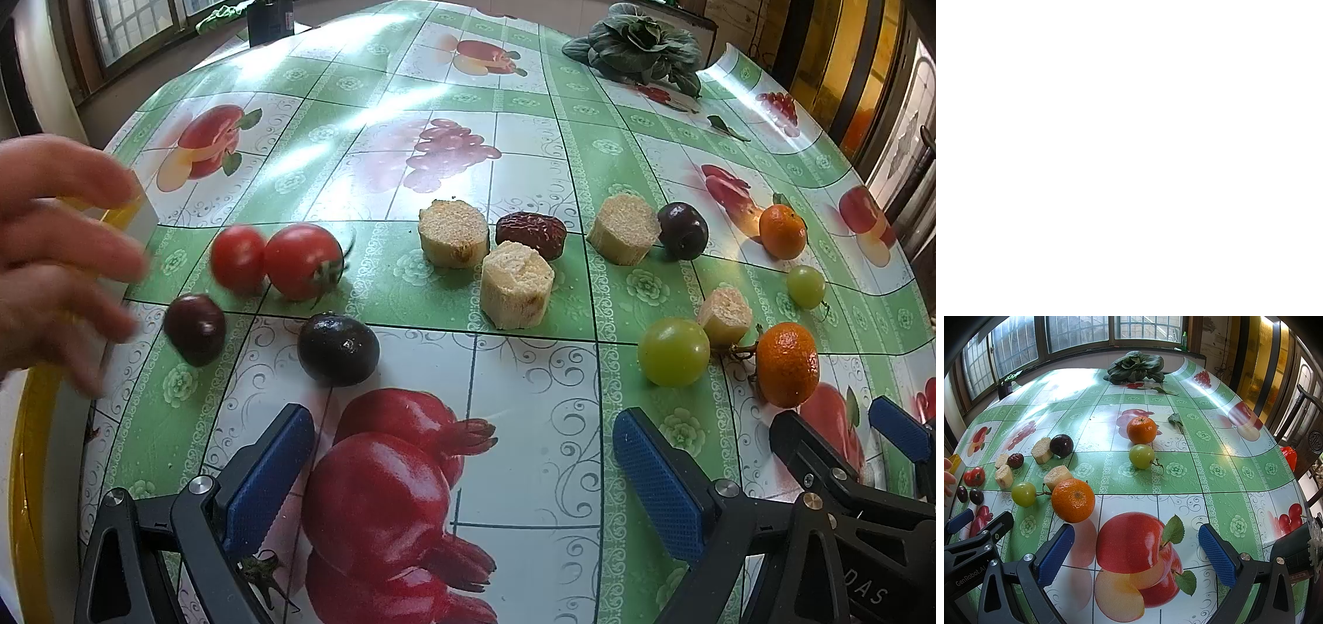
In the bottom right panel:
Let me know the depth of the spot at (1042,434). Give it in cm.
Approximately 19.5 cm.
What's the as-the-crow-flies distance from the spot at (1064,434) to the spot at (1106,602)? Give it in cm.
About 17.3 cm, straight-line.
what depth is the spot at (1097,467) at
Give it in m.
The depth is 0.152 m.
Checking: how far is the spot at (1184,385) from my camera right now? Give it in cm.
Close to 32.3 cm.
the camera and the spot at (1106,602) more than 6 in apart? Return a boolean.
False
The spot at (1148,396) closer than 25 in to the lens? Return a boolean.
True
